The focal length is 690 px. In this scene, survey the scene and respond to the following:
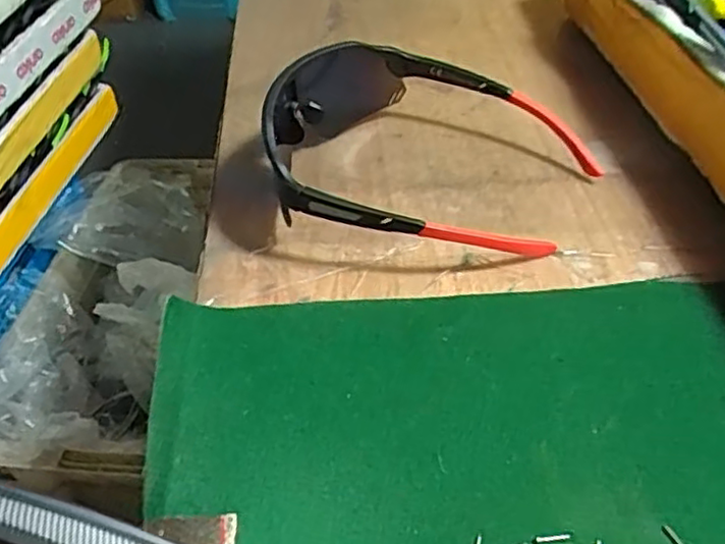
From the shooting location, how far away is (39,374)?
856 millimetres

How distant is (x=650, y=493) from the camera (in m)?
0.250

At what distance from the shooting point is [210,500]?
0.255 m

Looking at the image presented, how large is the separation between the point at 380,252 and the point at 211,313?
0.298 feet

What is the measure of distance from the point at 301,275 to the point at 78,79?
0.833m

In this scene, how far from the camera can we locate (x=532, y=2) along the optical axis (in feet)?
1.876

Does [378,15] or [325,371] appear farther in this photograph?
[378,15]

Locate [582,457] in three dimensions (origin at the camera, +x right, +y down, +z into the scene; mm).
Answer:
(84, 71, 262)

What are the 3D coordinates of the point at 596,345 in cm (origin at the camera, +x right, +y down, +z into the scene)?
(10.3, 3.2, 30.2)

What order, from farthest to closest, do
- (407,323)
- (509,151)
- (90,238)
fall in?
1. (90,238)
2. (509,151)
3. (407,323)

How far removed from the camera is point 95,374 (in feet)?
3.331

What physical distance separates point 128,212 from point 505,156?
774 mm

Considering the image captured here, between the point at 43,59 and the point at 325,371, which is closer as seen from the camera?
the point at 325,371

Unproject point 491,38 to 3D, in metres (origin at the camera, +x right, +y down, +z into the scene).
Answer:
(0.096, -0.175, 0.515)

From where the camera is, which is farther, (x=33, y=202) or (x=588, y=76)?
(x=33, y=202)

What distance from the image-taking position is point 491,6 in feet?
1.863

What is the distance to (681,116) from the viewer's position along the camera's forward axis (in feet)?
1.296

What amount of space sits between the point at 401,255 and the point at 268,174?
105 mm

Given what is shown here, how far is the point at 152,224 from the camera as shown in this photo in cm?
105.7

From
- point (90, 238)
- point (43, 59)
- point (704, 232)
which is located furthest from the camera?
point (90, 238)

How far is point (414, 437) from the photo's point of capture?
27.2 cm

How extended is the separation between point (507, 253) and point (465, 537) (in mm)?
148

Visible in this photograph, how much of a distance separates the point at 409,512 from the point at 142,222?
35.22 inches
